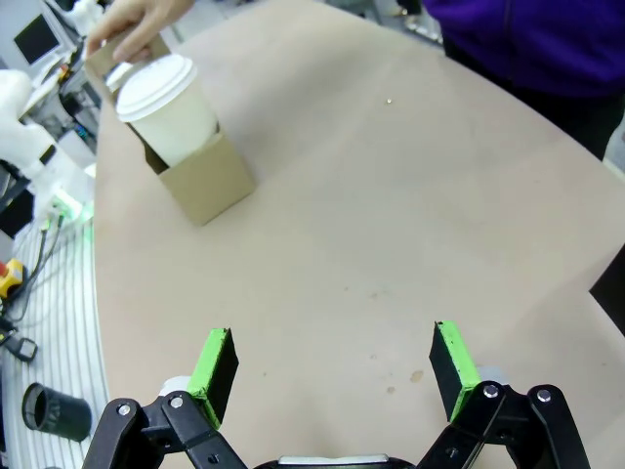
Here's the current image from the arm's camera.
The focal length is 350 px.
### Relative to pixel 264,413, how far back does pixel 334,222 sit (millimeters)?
About 87 millimeters.

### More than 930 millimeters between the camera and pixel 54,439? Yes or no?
No.

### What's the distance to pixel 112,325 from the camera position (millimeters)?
About 365 millimeters.

